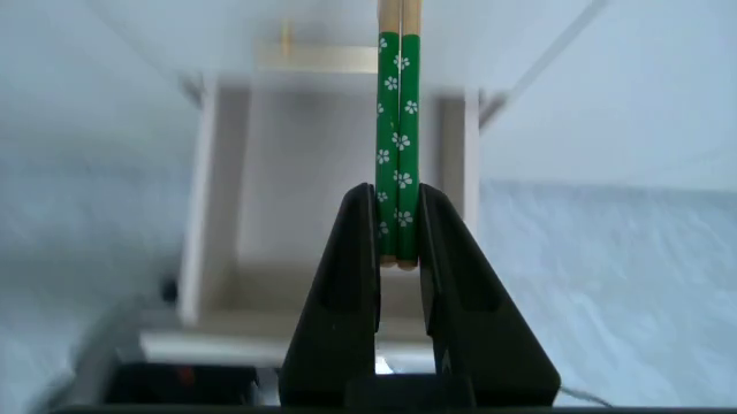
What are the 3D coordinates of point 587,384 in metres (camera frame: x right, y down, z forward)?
(0.581, 0.467, 0.975)

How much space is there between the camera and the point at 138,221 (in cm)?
96.2

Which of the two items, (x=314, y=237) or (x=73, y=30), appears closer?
(x=73, y=30)

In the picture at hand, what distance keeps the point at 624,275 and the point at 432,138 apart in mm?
746

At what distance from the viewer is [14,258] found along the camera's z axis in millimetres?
936

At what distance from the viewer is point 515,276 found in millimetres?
953

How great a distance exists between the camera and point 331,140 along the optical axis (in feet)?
2.01

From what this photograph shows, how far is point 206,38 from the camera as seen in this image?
29.6 cm

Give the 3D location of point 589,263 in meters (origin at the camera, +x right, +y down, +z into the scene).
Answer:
(0.579, 0.146, 0.968)

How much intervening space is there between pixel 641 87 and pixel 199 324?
0.54 m

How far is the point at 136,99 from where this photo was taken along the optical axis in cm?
41.9

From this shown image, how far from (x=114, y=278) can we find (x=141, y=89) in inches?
29.27

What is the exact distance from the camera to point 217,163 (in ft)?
1.64

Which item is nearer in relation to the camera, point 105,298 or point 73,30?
point 73,30

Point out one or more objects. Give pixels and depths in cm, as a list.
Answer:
- open drawer (219,197): 51.9 cm

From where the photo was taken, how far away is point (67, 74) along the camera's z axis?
0.36 meters

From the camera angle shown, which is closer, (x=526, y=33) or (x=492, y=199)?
(x=526, y=33)

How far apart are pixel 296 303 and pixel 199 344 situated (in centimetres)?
19.4
